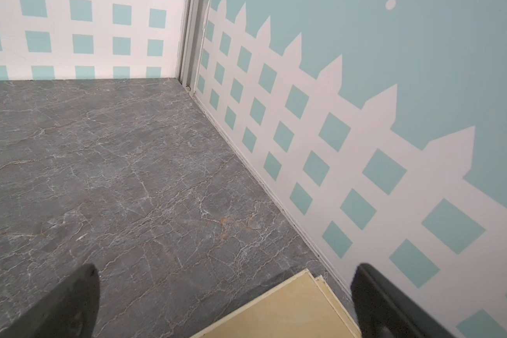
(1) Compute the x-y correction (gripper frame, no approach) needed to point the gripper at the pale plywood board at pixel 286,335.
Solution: Shift 0.05 metres right and 0.13 metres down.
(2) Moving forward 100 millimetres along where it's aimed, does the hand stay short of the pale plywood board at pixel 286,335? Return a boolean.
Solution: False
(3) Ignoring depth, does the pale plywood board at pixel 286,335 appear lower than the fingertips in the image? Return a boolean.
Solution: True.
